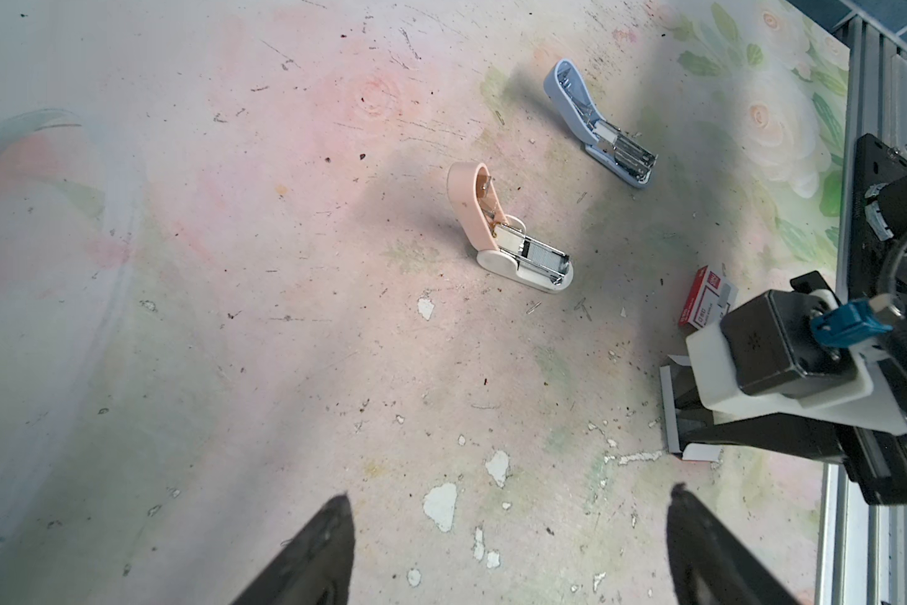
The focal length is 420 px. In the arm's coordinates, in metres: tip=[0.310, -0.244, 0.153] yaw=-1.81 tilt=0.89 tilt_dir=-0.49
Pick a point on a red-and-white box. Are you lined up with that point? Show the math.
Red-and-white box: pixel (708, 280)
Spot straight below the gripper: (423, 478)
Gap right in the picture ~ 0.197 m
Gap up in the picture ~ 0.119 m
Picture right, in the arm's axes = (cos(yaw), sin(yaw)) = (cos(-1.81), sin(-1.81)) = (-0.237, -0.972)
Picture up, in the arm's axes = (-sin(yaw), cos(yaw)) = (0.972, -0.237)
Move = gap right * picture right + gap up * picture up = 0.197 * (-0.237, -0.972) + 0.119 * (0.972, -0.237) = (0.069, -0.220) m
Goal = tip + move = (0.310, -0.244) + (0.069, -0.220) = (0.379, -0.464) m
Length of the move = sqrt(0.069**2 + (-0.220)**2) = 0.231 m
Lined up (within 0.02 m)? 0.231 >= 0.02, so no
